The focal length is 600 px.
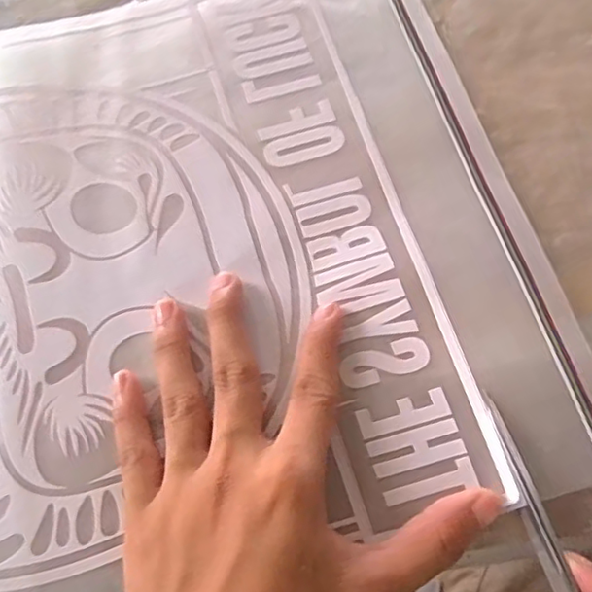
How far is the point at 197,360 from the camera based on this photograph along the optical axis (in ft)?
0.864

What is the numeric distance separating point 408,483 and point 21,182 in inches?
8.87

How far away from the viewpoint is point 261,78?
1.053ft

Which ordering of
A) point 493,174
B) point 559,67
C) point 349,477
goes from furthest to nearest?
point 559,67, point 493,174, point 349,477

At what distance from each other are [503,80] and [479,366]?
0.497 ft

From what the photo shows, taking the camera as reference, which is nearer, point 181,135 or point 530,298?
point 530,298

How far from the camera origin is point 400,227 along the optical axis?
284 millimetres

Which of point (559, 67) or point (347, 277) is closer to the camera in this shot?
point (347, 277)

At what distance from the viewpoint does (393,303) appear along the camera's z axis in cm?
27.0

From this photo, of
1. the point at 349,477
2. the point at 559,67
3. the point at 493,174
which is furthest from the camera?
the point at 559,67

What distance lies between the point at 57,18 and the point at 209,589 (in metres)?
0.297

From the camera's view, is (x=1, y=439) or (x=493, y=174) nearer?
(x=1, y=439)

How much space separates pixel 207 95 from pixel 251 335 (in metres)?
0.128

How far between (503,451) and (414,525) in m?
0.049

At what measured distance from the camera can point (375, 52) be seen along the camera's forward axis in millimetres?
326

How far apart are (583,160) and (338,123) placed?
11.8 centimetres

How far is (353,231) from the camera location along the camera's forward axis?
286mm

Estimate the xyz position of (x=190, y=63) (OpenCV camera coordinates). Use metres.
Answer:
(-0.053, -0.114, 0.324)

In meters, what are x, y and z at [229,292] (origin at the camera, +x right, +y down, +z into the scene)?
(-0.028, 0.000, 0.261)

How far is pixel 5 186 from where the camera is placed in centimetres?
29.4

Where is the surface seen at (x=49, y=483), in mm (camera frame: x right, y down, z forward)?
(-102, 78, 239)

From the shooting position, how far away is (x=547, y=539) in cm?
21.2

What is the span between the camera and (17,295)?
0.886 ft
